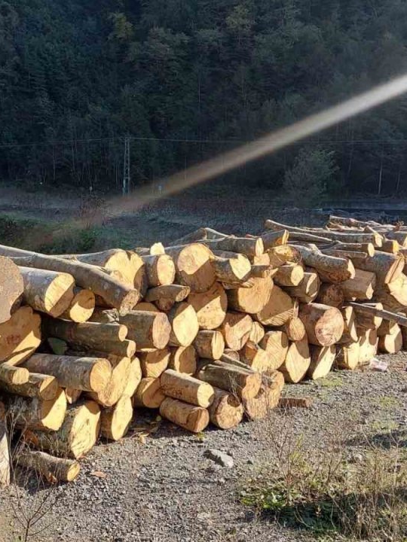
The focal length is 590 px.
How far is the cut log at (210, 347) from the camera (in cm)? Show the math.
Endpoints: (192, 344), (224, 344)
True span ≈ 30.2 cm
Apparent span = 224 - 192 = 32 px
Distance = focal length * true span / apparent span = 590 * 30.2 / 32 = 556.8 cm
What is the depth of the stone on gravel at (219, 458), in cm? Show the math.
Endpoints: (205, 450), (234, 465)
True span ≈ 26.4 cm
Apparent span = sqrt((234 - 205)^2 + (465 - 450)^2) = 33 px
Distance = focal length * true span / apparent span = 590 * 26.4 / 33 = 472.0 cm
